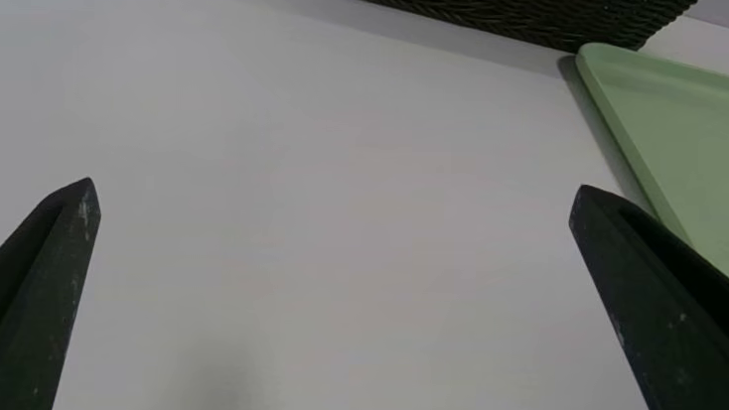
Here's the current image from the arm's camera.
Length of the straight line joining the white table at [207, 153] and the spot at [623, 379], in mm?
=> About 193 mm apart.
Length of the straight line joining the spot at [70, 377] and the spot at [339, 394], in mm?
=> About 86 mm apart.
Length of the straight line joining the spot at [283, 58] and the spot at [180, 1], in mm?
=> About 81 mm apart.
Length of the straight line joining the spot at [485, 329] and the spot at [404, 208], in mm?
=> About 68 mm apart.
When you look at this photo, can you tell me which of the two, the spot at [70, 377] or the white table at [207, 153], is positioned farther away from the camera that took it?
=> That would be the white table at [207, 153].
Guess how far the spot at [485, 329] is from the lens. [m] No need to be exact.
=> It's 0.25 m away.
